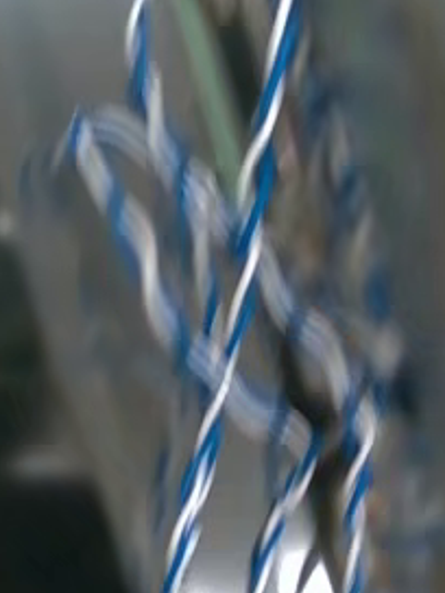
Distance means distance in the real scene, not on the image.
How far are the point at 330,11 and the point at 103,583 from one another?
8.1cm

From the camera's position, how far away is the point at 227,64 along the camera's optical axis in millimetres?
120

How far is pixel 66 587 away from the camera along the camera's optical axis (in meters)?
0.117

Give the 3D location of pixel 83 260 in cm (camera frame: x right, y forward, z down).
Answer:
(-1.9, 11.7, -0.5)

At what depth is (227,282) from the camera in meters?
0.121

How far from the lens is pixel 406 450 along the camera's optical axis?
12.2 centimetres

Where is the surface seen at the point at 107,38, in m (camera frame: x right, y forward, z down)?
(-0.015, 0.117, -0.033)

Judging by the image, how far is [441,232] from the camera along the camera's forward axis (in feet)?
0.352

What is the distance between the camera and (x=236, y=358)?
4.80 inches

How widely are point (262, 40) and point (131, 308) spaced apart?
0.038 meters

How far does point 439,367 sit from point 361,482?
23 mm

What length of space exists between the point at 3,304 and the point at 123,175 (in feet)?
0.077

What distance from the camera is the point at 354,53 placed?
11.4cm

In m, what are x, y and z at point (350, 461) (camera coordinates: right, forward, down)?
(0.018, 0.125, 0.024)

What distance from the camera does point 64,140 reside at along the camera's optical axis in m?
0.116

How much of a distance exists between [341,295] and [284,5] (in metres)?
0.038

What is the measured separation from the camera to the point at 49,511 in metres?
0.116

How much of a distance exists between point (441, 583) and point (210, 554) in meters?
0.033
